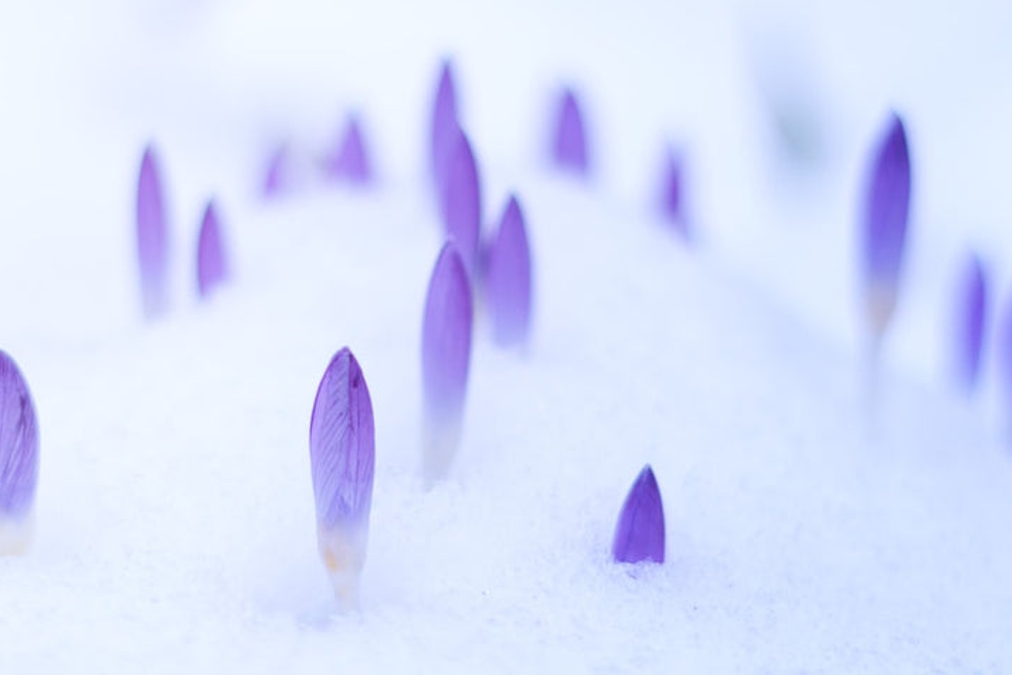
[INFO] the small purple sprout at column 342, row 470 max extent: 4.7 cm
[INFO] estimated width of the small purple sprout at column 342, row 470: 1.2 cm
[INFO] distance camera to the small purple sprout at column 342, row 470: 37.5 cm
